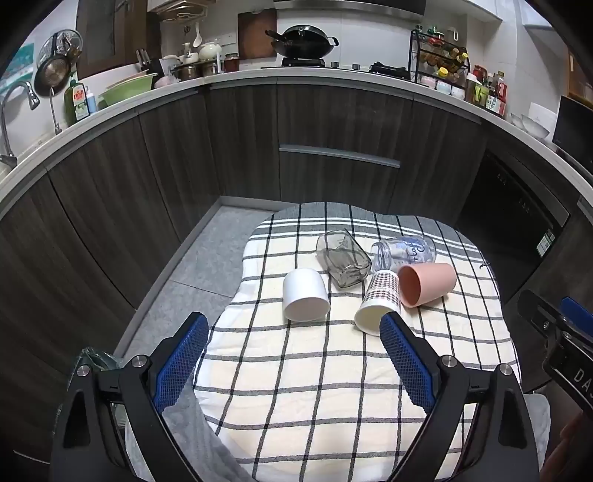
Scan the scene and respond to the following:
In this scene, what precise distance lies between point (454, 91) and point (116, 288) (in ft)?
6.054

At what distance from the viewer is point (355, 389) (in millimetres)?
271

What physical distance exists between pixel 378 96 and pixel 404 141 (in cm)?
24.0

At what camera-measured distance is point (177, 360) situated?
72mm

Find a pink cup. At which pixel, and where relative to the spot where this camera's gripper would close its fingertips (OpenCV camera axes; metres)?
(426, 284), offset (0.216, 0.018, 0.192)

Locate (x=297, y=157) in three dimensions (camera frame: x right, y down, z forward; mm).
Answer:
(16, -469, 1070)

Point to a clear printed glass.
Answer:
(404, 252)

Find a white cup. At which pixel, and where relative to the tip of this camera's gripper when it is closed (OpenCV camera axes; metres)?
(305,295), offset (0.015, 0.025, 0.178)

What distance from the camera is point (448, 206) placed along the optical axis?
1.007 metres

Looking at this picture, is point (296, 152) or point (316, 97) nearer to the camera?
point (316, 97)

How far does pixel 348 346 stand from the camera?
12.64 inches

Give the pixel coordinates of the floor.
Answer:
[208, 260]

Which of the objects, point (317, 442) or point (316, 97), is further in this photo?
point (316, 97)

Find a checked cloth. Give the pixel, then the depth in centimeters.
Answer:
(315, 371), 29.4 centimeters

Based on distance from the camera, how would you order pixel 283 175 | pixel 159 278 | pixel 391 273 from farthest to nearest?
pixel 283 175 > pixel 159 278 > pixel 391 273

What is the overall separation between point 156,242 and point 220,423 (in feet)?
2.802

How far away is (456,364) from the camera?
0.198 ft

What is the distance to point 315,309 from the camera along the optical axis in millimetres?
328

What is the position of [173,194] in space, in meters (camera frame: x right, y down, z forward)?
(-0.552, -0.262, 0.915)

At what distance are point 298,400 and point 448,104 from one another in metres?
1.145

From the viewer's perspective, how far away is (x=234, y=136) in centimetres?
104.8

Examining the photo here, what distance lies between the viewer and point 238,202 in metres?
1.365

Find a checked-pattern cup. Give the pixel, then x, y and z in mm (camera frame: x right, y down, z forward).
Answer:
(378,302), at (118, 71, 298)
